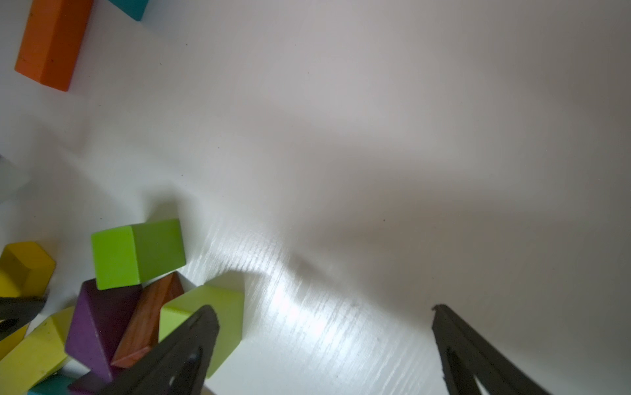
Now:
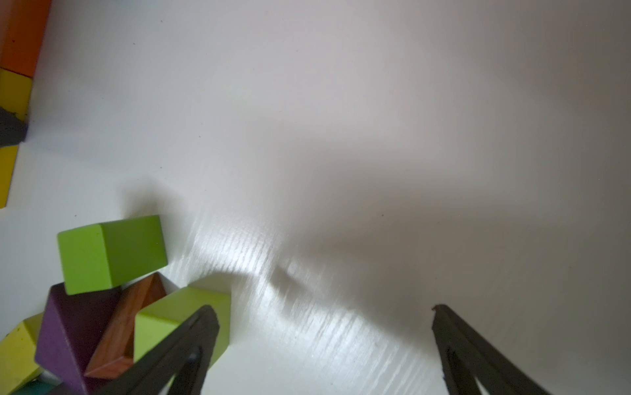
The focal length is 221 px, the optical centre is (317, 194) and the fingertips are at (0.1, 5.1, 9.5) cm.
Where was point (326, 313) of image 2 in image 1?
[332, 309]
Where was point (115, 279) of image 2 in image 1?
[142, 276]
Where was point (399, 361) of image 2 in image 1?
[399, 355]
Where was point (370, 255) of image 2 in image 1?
[374, 255]
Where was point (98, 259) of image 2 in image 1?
[128, 257]
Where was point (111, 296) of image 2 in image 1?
[132, 294]
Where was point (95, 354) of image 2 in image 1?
[120, 345]
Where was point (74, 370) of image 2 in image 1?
[101, 359]
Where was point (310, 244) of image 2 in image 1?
[319, 241]
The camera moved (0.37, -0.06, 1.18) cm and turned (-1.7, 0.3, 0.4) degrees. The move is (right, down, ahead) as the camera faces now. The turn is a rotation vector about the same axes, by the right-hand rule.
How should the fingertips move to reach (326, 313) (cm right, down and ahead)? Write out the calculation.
In image 1: (332, 309)
Lens distortion: small
With the camera's turn undone = (332, 309) rotated by (1.7, -0.3, -0.4) degrees = (331, 301)
Shift in y = 301 − 313 = -12 px
Pixels from centre = 301 − 194 = 107 px
Depth = (focal length × move down − pixels from centre × move ahead) ÷ shift = (221 × (-0.06) − 107 × 1.18) ÷ (-12) = (-13.26 − 126.26) ÷ (-12) = -139.52 ÷ (-12) = 11.6 cm
Right of the camera ≈ 0.5 cm
Down from the camera ≈ 5.8 cm
Offset = (right, down, depth) − fingertips = (0.5, 5.8, 11.6) − (0.1, 5.1, 9.5) = (0.4, 0.7, 2.1) cm
Between the fingers? no
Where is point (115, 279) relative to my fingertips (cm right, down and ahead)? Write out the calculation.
In image 1: (142, 276)
Lens distortion: small
With the camera's turn undone = (142, 276) rotated by (1.7, -0.3, -0.4) degrees = (143, 270)
Shift in x = 143 − 115 = 28 px
Pixels from centre = 143 − 317 = -174 px
Depth = (focal length × move right − pixels from centre × move ahead) ÷ shift = (221 × 0.37 − (-174) × 1.18) ÷ 28 = (81.77 − (-205.32)) ÷ 28 = 287.09 ÷ 28 = 10.3 cm
Right of the camera ≈ -9.4 cm
Down from the camera ≈ 3.6 cm
Offset = (right, down, depth) − fingertips = (-9.4, 3.6, 10.3) − (0.1, 5.1, 9.5) = (-9.5, -1.5, 0.8) cm
Between the fingers? no
